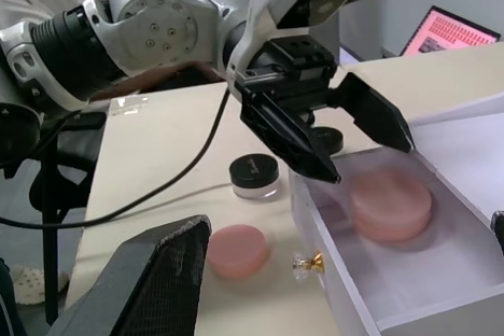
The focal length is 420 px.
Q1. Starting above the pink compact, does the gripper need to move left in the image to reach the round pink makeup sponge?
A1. yes

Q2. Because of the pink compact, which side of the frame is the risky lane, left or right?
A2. right

